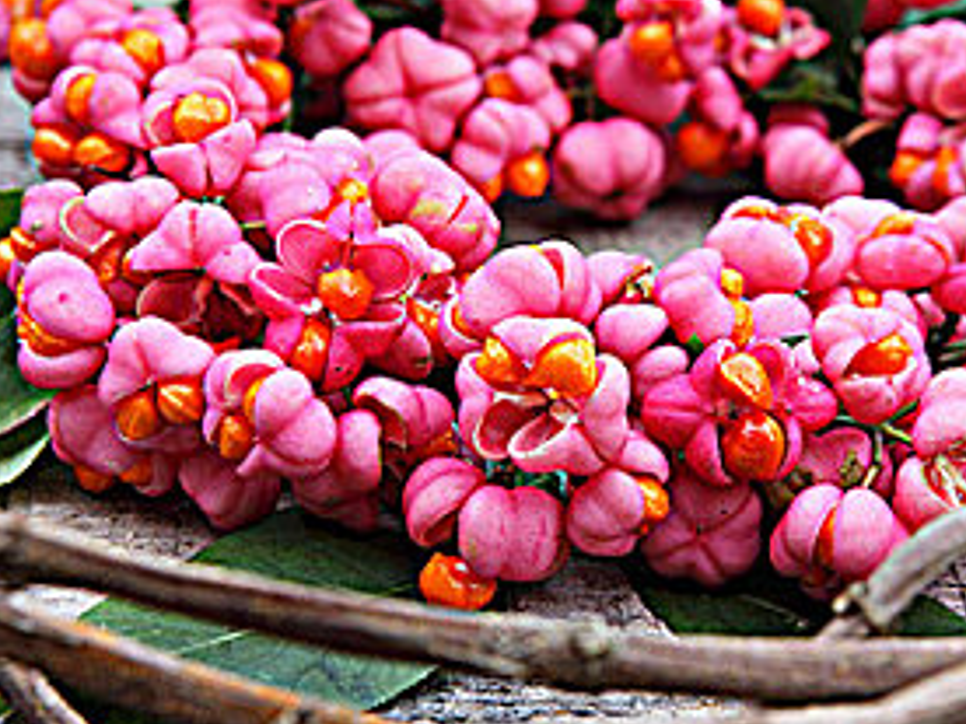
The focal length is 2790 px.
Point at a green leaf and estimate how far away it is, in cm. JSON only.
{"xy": [299, 568], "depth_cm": 27.1}
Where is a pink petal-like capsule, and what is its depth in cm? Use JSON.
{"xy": [834, 536], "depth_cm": 26.4}
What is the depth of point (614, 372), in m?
0.259
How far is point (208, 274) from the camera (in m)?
0.273
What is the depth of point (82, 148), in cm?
28.3
